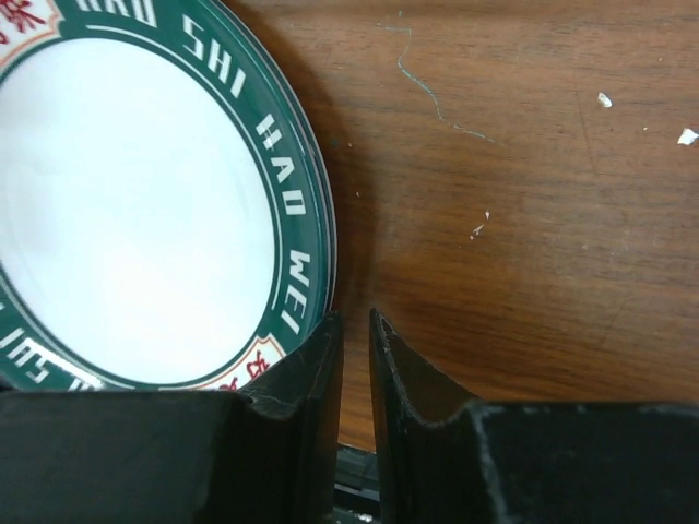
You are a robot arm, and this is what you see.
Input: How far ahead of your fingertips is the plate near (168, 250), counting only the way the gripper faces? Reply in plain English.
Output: Depth-wise, along the approach, the plate near (168, 250) lies in front of the fingers by 1.7 in.
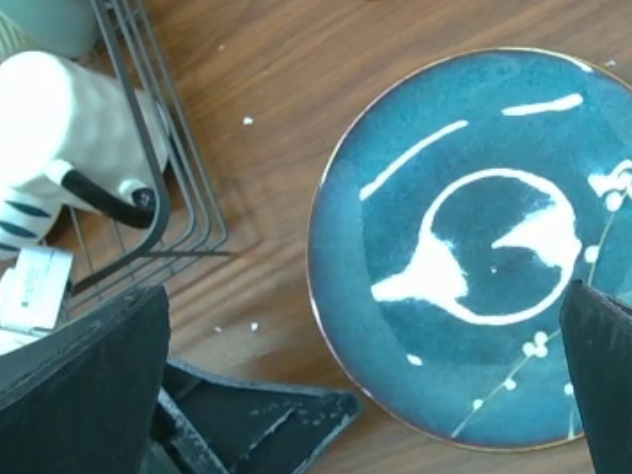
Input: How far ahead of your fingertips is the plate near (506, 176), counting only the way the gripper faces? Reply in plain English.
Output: Depth-wise, along the approach, the plate near (506, 176) lies in front of the fingers by 7.3 in.
